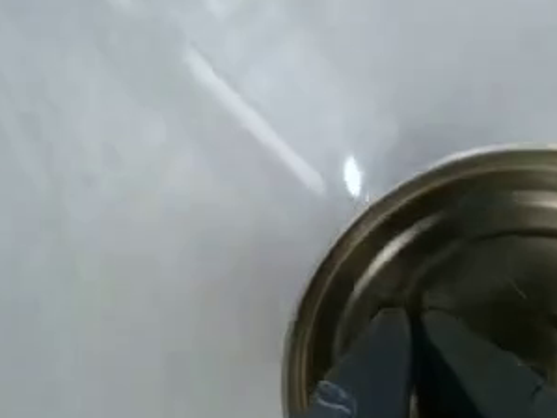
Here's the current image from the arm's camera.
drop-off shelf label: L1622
Q1. The point at 546,342 closer than 20 cm to the lens? Yes or no?
A1. Yes

Q2. Range to the point at 136,125 (centimetres)?
A2. 16.3 cm

Q3. How far into the scene is the point at 373,45, counting from the camera (centimetres)?
A3. 14.5 cm

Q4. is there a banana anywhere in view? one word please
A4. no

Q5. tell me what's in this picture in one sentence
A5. a round, shiny metal object with a raised rim sits partly in view at the lower right on a glossy pale grey surface, with dark gripper fingers over it.

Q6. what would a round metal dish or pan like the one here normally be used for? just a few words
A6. holding or cooking food

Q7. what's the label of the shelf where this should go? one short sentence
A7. it should go to the shelf labelled L1622.

